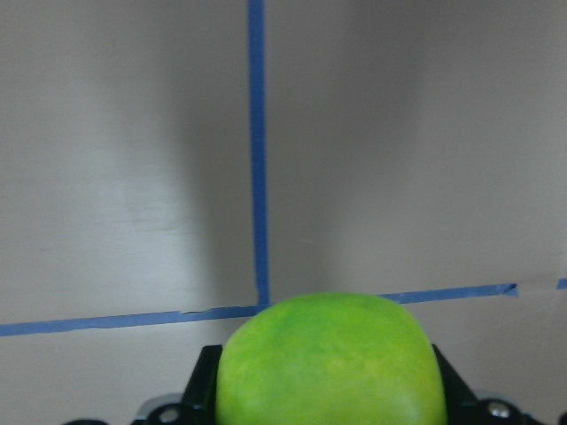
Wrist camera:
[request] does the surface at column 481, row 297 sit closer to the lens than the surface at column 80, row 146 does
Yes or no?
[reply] No.
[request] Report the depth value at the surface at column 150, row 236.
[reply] 0.279 m.
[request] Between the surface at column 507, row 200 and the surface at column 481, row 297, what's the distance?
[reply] 0.078 m.
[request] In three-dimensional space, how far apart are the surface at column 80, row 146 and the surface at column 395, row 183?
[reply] 0.205 m.
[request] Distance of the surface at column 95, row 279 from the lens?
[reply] 0.286 m.
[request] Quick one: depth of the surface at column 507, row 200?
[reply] 0.288 m.
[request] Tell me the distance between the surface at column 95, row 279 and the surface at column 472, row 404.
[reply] 0.254 m.
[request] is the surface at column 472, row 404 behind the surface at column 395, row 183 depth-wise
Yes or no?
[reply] No.
